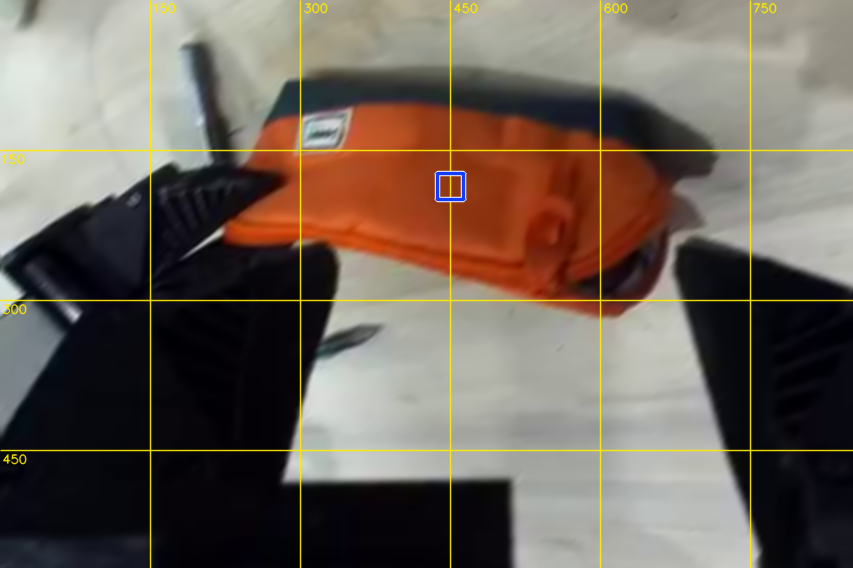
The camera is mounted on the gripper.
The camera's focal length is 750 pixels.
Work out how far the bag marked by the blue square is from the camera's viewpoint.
Approx. 30.3 cm

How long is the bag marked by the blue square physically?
Approx. 22.8 cm

